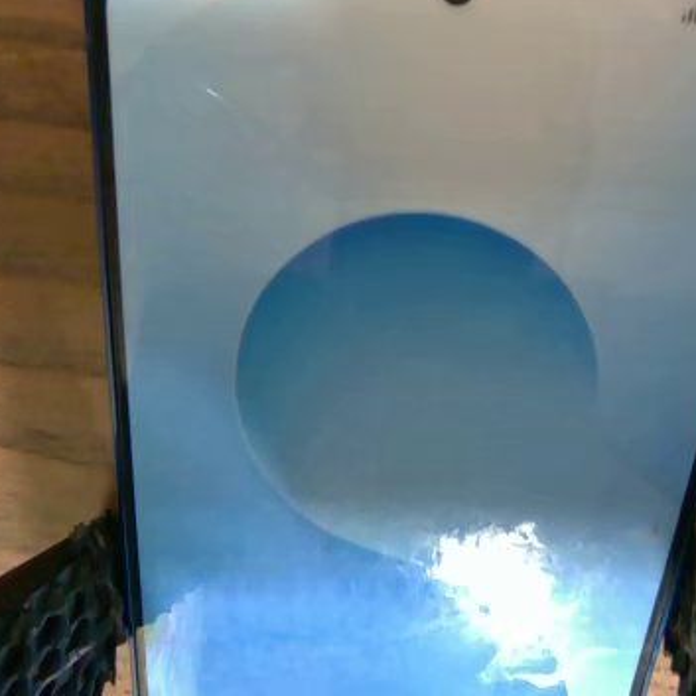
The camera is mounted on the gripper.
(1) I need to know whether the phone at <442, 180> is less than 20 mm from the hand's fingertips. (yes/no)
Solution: No
